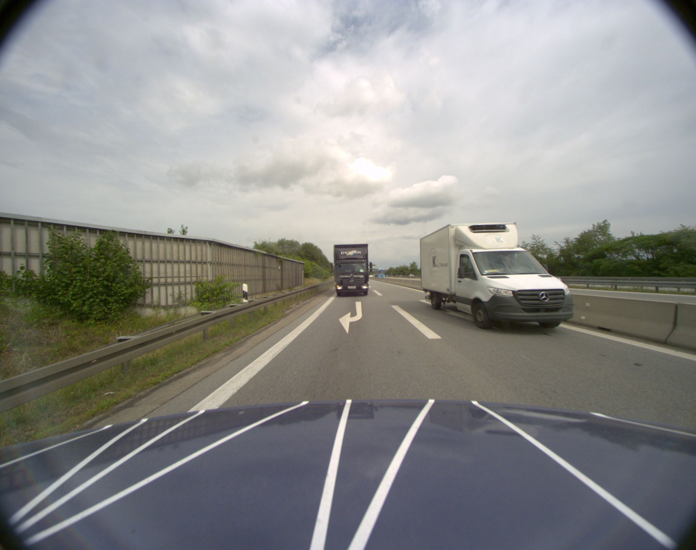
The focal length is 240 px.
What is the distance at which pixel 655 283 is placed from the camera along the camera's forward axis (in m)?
14.7

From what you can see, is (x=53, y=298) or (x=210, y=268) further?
(x=210, y=268)

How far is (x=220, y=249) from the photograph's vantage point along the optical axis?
10.2m

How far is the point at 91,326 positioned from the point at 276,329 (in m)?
4.40

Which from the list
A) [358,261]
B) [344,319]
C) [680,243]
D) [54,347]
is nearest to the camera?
[54,347]

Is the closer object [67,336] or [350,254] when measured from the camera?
[67,336]

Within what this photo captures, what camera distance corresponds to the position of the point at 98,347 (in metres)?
5.68

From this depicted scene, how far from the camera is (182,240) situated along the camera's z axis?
8.53 metres

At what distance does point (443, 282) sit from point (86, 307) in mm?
10233

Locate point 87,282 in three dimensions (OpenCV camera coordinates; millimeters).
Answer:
(-6522, 123, 6097)

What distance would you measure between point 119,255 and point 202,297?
2.84 metres

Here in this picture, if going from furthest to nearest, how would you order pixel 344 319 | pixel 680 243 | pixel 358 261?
pixel 680 243 > pixel 358 261 > pixel 344 319

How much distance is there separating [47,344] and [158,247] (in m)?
3.71

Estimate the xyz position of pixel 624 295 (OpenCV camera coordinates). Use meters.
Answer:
(16.20, 1.06, 14.42)

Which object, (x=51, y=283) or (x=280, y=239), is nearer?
(x=51, y=283)

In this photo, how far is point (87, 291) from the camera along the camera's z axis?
19.5ft

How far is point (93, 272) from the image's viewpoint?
6097 mm

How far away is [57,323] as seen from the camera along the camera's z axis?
5.69 m

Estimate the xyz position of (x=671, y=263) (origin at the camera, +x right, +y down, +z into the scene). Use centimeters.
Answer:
(4633, -212, 3519)

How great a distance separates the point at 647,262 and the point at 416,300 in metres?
47.9

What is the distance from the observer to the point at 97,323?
5986mm

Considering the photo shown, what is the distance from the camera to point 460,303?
755 centimetres

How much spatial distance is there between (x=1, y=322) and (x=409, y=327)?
961cm
